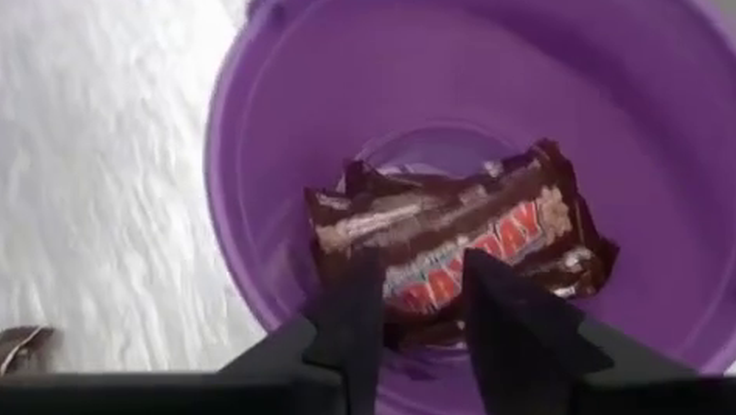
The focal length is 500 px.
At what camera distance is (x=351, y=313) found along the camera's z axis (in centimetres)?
7.4

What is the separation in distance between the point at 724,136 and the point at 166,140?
232 millimetres

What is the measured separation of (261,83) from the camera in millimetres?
144

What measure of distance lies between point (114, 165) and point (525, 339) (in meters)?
0.236

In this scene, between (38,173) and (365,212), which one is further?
(38,173)

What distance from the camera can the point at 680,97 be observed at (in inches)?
5.86

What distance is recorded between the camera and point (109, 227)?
0.797 ft

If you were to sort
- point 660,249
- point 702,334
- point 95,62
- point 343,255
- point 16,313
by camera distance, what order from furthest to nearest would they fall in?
point 95,62 → point 16,313 → point 343,255 → point 660,249 → point 702,334

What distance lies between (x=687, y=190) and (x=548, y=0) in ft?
0.246

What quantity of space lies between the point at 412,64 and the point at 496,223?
7.0 cm

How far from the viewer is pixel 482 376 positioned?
0.304ft

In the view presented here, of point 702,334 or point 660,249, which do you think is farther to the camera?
point 660,249

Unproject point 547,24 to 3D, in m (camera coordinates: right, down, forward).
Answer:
(0.064, -0.065, 0.174)

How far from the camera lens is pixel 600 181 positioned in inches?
7.34

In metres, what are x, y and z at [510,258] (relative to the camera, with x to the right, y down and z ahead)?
(0.048, 0.017, 0.171)

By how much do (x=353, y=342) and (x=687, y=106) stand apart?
0.136 meters

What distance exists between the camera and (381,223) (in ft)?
0.598

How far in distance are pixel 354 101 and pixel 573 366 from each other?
0.489ft

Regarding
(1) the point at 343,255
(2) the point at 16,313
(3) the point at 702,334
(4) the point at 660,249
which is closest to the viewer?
(3) the point at 702,334

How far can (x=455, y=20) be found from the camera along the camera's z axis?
0.596 feet

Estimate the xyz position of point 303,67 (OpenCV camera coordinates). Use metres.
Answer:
(-0.021, -0.045, 0.162)

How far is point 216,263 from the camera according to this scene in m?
0.237

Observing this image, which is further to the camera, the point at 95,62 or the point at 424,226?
the point at 95,62
